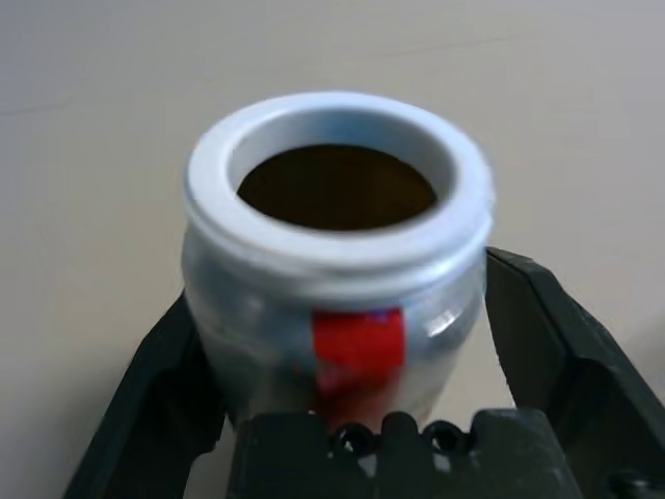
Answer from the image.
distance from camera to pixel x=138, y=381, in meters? About 0.074 metres
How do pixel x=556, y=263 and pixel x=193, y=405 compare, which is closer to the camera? Pixel x=193, y=405
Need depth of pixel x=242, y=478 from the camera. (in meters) About 0.057 metres
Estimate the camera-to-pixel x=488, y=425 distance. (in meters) About 0.065 metres
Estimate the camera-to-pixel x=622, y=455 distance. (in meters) About 0.069 metres
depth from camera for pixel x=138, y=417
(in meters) About 0.069 metres
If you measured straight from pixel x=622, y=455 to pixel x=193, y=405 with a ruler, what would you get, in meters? About 0.079 metres
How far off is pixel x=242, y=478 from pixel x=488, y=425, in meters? About 0.038 metres
